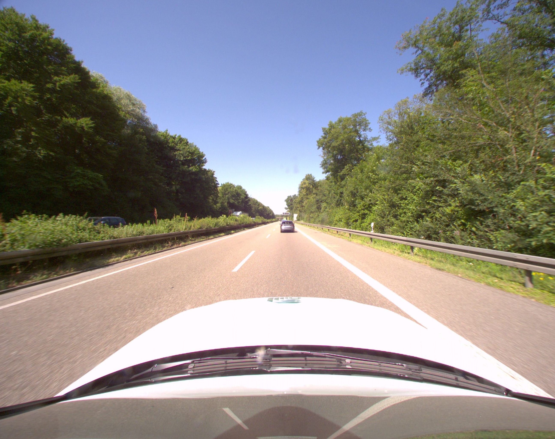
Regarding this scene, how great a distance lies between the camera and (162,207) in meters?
40.7

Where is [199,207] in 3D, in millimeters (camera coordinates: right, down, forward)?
(-21820, -2775, 55423)

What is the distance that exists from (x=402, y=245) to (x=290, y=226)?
14285mm

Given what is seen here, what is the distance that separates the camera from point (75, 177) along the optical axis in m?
21.9

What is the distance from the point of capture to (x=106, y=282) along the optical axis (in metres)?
5.15

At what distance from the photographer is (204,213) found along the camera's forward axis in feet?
205

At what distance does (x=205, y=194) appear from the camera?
54694mm

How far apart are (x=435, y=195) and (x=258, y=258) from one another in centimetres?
883

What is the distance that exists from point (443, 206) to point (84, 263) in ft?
46.6

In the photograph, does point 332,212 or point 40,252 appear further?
point 332,212

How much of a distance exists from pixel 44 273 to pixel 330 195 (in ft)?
113

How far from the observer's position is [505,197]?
6.90 m

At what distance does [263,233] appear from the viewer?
76.9 ft

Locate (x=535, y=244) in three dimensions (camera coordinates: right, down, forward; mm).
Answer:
(6902, 702, 5634)

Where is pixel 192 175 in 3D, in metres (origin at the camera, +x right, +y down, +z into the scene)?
(-20.70, -9.76, 48.14)

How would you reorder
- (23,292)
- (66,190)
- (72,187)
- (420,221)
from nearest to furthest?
(23,292), (420,221), (72,187), (66,190)

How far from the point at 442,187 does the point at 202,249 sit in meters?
12.5

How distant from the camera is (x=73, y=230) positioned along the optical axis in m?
7.01

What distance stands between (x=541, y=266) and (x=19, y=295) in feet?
34.9

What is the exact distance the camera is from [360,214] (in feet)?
62.0

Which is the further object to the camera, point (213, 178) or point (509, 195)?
point (213, 178)

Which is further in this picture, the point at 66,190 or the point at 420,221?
the point at 66,190

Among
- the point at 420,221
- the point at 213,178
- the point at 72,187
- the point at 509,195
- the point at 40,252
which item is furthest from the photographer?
the point at 213,178
